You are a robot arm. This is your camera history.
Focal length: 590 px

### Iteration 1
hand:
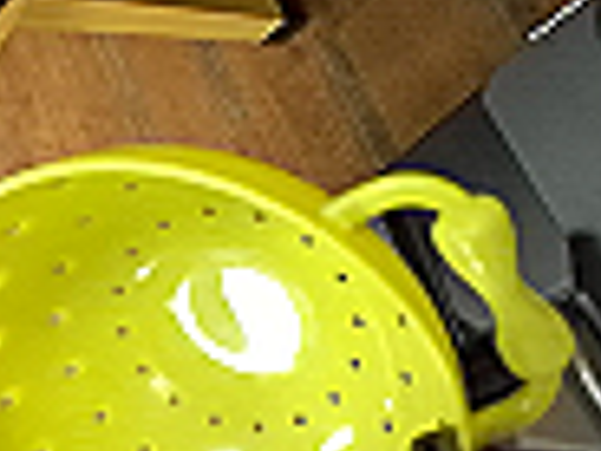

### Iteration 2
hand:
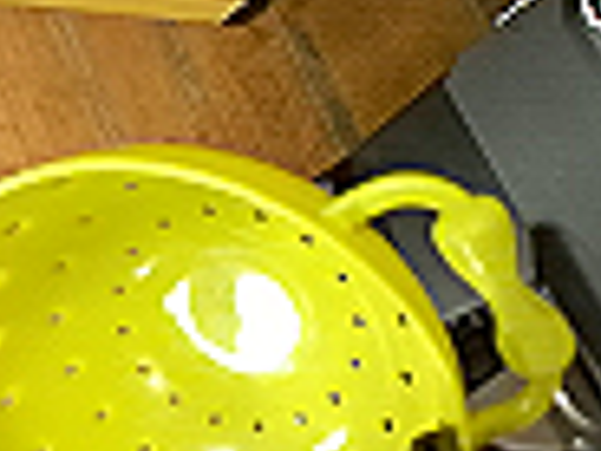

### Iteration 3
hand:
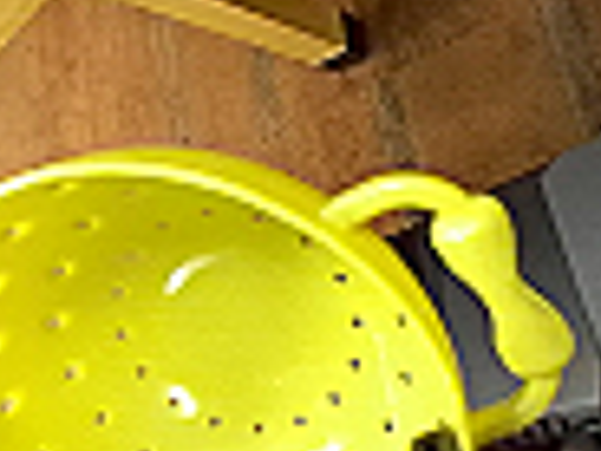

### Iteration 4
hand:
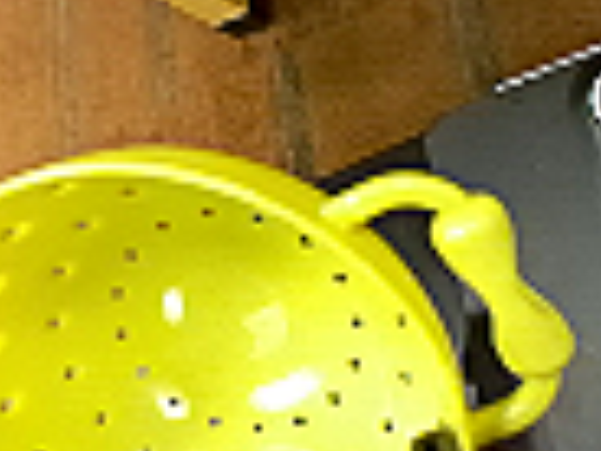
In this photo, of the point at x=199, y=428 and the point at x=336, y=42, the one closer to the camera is the point at x=199, y=428.
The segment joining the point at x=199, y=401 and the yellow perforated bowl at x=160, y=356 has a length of 1.6 cm.
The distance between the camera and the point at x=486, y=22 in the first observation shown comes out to 84.4 cm.
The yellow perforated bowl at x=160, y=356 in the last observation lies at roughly 16.1 cm from the camera.
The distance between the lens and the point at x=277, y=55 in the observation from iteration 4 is 99.1 cm.
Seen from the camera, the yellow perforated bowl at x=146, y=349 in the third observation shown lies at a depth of 17.8 cm.
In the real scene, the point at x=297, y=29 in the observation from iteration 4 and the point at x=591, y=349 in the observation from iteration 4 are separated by 72.8 cm, point to point.
